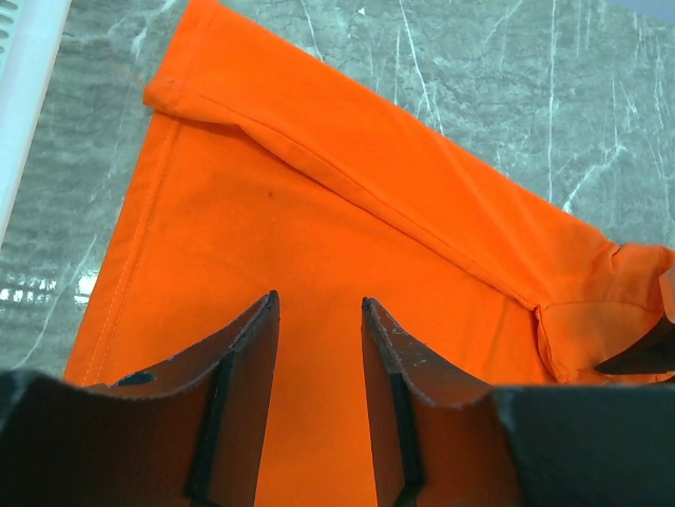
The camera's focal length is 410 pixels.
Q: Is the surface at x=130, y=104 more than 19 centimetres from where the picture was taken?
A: Yes.
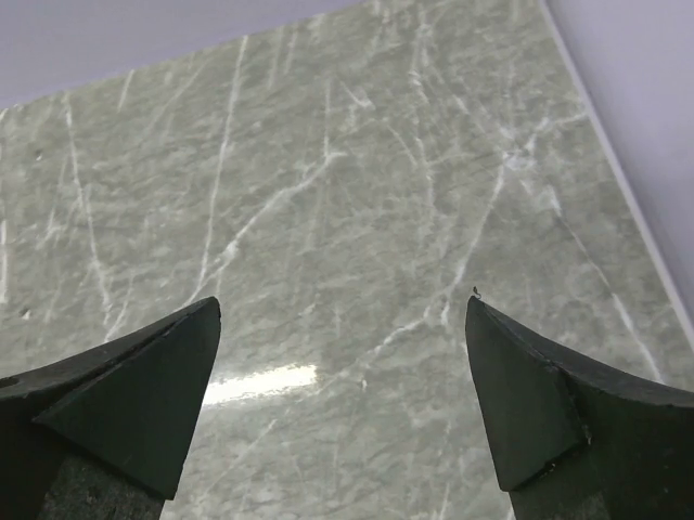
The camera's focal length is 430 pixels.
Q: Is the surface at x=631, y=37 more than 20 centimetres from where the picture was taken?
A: Yes.
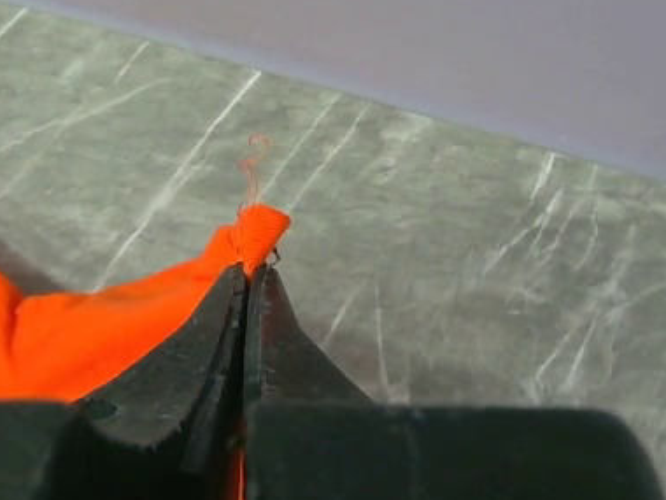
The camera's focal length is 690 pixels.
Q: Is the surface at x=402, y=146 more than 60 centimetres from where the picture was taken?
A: No.
